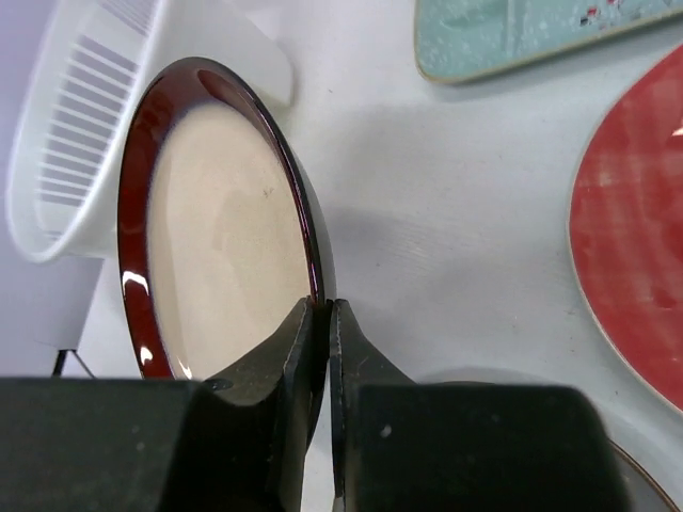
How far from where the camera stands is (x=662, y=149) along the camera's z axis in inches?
8.36

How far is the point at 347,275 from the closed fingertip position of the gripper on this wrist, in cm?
20.3

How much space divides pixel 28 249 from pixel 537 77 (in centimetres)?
49.7

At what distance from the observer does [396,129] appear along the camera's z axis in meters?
0.348

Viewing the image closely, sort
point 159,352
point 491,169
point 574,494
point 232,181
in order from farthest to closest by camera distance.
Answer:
point 491,169 > point 159,352 > point 232,181 > point 574,494

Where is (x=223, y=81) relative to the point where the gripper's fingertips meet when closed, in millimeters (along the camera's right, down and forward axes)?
(-41, -90, 18)

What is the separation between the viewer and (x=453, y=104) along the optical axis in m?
0.317

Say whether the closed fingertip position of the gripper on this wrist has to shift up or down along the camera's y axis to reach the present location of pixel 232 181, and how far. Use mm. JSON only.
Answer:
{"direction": "up", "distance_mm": 55}

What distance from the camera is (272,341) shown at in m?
0.101

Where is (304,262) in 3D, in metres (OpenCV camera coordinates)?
(-0.015, 0.000, 0.166)

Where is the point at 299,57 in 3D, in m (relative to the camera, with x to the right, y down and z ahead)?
(-0.047, -0.225, 0.455)

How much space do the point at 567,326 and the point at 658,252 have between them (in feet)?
0.198

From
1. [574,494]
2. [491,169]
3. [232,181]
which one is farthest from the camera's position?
[491,169]

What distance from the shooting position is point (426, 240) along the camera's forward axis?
309 millimetres

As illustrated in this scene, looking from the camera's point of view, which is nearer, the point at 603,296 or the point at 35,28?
the point at 603,296

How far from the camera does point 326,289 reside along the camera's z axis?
0.450 feet

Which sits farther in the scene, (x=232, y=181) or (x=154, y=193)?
(x=154, y=193)

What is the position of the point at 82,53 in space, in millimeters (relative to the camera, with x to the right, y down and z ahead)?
(-365, -294, 582)

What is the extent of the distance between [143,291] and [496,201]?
0.797 feet

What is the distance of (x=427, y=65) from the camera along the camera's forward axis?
1.031ft

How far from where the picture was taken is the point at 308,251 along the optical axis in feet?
0.439

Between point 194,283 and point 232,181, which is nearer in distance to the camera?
point 232,181

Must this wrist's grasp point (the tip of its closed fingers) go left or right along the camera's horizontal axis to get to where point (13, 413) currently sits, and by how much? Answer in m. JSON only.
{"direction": "left", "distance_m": 0.019}

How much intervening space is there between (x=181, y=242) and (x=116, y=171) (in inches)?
4.79

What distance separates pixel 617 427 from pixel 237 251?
21.4 cm

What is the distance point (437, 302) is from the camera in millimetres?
294

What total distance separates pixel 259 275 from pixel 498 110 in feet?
0.689
